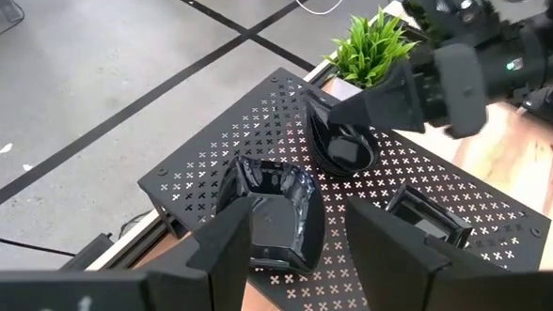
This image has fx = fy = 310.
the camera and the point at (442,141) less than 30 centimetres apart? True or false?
false
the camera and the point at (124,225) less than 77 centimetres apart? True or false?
false
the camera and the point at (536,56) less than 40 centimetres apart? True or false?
true
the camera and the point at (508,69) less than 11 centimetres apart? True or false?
false
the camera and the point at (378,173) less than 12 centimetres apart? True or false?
false
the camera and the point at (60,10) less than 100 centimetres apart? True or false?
false
